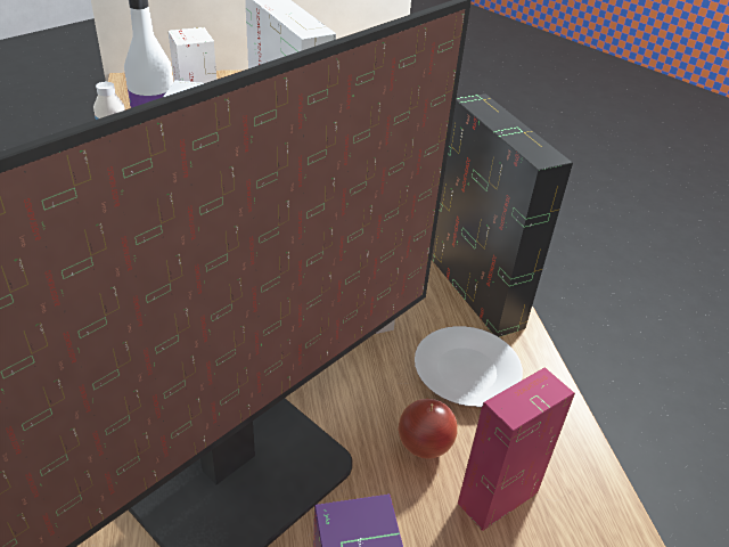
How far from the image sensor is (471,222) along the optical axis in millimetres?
983

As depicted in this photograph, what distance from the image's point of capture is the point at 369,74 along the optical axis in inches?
24.22

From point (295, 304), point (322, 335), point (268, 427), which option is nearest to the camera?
point (295, 304)

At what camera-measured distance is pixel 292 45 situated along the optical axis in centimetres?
103.9

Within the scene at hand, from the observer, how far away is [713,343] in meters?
2.231

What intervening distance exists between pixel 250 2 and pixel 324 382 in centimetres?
62.8

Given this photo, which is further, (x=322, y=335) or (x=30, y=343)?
(x=322, y=335)

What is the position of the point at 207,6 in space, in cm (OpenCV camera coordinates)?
(-33.8, -57.6, 152.2)

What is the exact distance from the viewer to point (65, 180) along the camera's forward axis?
0.444m

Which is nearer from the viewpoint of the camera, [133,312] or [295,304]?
[133,312]

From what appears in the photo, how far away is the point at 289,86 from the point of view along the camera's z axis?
0.550 meters

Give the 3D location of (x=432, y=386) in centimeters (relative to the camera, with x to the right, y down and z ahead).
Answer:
(8.6, 14.4, 89.6)

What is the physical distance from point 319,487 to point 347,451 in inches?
2.27

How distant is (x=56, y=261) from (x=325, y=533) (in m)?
0.304

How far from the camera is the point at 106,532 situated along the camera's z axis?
73.4 centimetres

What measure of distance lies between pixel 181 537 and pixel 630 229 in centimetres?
234.9

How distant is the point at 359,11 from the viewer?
1593 millimetres

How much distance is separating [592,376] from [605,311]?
1.026 ft

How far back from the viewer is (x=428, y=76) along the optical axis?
26.89 inches

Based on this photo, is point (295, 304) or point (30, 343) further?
point (295, 304)

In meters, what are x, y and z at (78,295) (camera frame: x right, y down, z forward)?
(-0.201, 0.016, 0.495)

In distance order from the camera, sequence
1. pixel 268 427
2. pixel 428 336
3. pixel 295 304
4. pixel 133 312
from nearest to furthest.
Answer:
pixel 133 312, pixel 295 304, pixel 268 427, pixel 428 336

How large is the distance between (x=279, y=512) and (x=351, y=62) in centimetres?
46.8
